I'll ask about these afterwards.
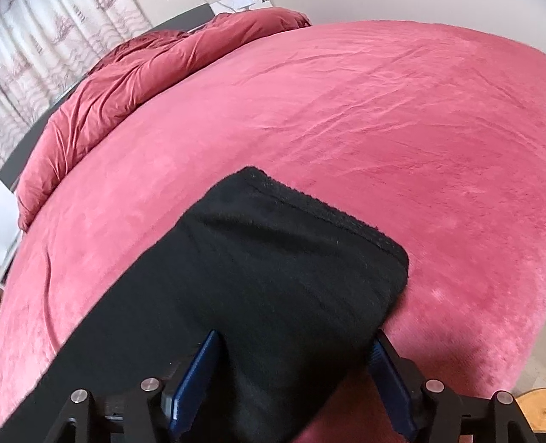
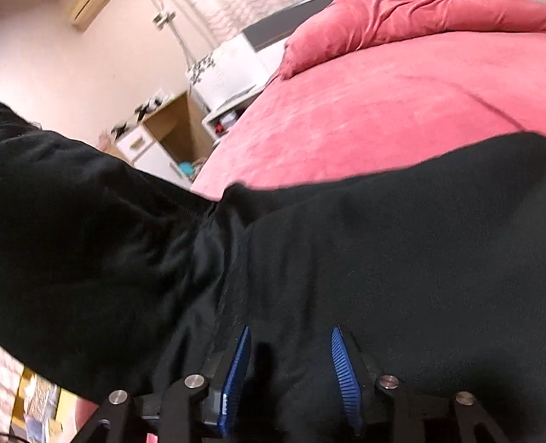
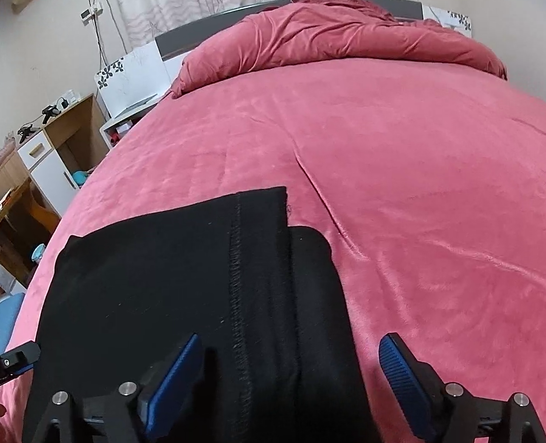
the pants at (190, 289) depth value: 0.179 m.
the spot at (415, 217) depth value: 0.219 m.
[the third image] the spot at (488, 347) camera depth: 0.122 m.
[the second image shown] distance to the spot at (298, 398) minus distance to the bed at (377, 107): -0.241 m.
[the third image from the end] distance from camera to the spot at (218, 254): 0.152 m.
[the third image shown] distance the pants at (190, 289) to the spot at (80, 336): 0.124 m.
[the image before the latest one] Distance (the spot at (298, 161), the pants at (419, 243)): 0.236 m.
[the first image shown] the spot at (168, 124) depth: 0.484 m.
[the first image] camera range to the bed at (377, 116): 0.235 m.
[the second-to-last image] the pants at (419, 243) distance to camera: 0.116 m.
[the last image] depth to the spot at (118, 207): 0.366 m.
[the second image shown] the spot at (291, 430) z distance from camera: 0.086 m.
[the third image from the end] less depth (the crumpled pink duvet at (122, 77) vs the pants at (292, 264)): The pants.
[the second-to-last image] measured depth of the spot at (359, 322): 0.110 m.
